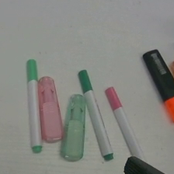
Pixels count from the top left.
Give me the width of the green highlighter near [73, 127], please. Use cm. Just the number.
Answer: 2.6
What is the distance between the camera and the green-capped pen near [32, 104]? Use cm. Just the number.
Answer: 38.7
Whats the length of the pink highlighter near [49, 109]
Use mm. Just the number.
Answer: 88
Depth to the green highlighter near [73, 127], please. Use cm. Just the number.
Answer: 37.8
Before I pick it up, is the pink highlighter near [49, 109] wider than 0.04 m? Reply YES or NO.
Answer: NO
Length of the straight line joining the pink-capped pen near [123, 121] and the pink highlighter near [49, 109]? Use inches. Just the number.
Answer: 3.9
